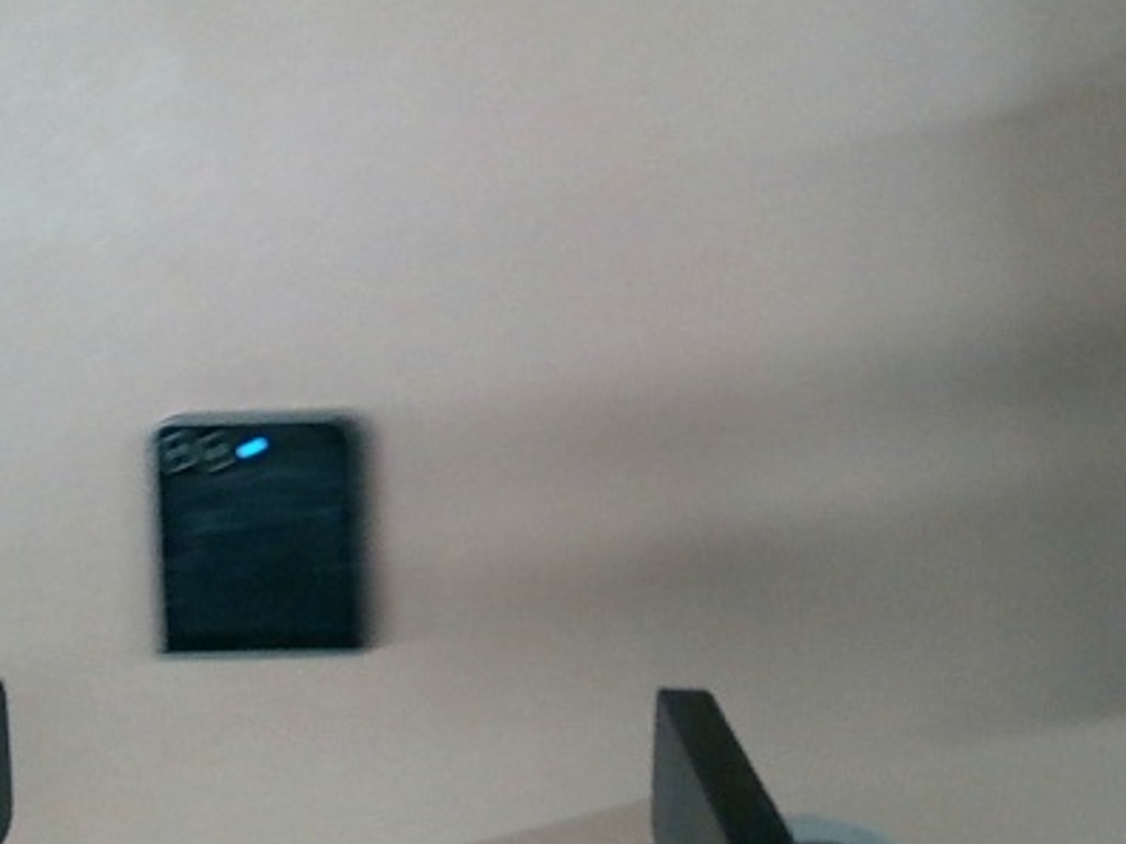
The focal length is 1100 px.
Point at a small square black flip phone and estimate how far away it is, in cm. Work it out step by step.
Pixel: (263, 538)
Opposite edges: (258, 417), (265, 655)
Size in pixels = √((265 - 258)² + (655 - 417)²) = 238 px
Physical size ≈ 8.5 cm
Depth = focal length · physical size / size in pixels = 1100 · 8.5 / 238 = 39.3 cm
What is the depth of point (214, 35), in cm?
37.6
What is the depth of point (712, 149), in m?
0.372
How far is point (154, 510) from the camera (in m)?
0.386
